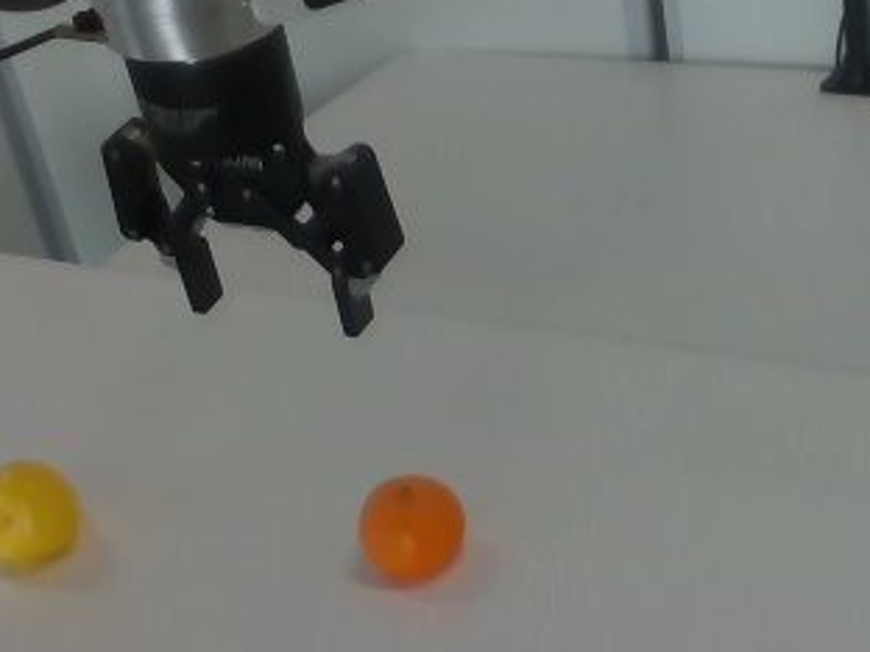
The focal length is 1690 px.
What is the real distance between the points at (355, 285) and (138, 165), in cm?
12.6
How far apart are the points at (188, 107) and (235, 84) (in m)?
0.025
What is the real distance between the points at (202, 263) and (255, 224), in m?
0.066
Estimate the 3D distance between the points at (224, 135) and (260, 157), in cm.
3.1
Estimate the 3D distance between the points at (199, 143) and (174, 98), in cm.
2.4
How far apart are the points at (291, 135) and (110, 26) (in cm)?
9.7
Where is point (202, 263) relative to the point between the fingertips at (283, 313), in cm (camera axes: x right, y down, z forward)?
-4.3, -2.7, 0.0
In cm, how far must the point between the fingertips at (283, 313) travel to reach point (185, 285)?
5.3
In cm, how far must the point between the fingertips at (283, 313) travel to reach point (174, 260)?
6.3
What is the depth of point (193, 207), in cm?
84.7
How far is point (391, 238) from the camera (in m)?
0.846
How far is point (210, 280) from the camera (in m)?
0.908
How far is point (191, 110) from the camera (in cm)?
78.0
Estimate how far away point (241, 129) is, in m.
0.790
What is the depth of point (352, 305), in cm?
86.6
